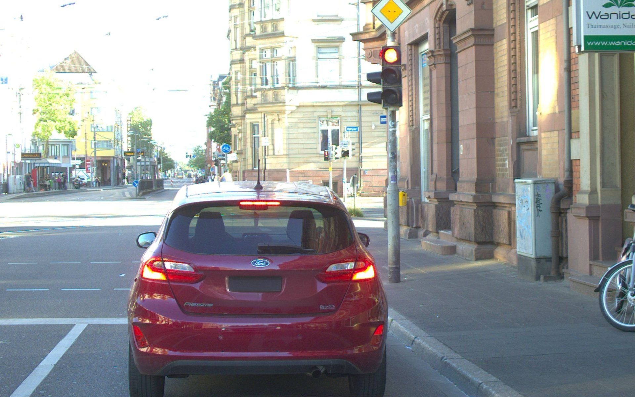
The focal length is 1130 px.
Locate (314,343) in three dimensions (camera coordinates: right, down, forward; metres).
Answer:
(-0.01, 0.90, 6.89)

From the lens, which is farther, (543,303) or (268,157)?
(268,157)

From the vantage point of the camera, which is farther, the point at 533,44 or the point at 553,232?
the point at 533,44

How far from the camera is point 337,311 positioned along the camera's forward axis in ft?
22.9

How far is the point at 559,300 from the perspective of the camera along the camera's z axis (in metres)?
12.3

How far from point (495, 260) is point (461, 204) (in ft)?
9.55

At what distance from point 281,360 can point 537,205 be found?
804 cm

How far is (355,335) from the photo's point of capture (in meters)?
7.00

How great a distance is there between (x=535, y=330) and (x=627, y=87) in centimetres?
388

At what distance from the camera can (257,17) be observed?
7233cm

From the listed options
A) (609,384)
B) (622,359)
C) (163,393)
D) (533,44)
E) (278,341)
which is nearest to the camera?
(278,341)

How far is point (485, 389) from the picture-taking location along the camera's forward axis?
25.6 feet

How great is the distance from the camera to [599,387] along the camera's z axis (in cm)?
774

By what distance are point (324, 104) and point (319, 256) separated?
58.9 m

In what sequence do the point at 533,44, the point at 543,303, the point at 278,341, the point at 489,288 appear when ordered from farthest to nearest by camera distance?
the point at 533,44 > the point at 489,288 > the point at 543,303 > the point at 278,341

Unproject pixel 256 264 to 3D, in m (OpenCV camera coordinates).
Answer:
(-0.36, 0.43, 6.92)

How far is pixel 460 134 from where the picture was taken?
20.1 metres

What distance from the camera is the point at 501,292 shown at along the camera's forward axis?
1327cm

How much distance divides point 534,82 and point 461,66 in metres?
3.79

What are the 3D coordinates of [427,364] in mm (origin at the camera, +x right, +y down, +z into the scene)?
(921, 1388, 9320)

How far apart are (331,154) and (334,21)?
7589 mm

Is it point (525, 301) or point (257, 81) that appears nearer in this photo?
point (525, 301)

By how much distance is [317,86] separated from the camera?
6549 cm
